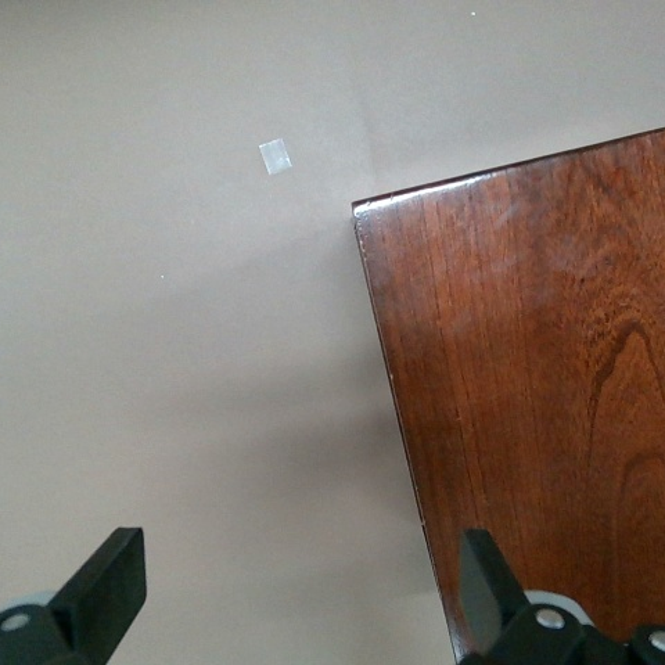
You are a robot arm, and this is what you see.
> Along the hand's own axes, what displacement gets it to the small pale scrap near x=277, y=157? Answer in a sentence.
Travel 5cm to the left, 21cm up and 38cm forward.
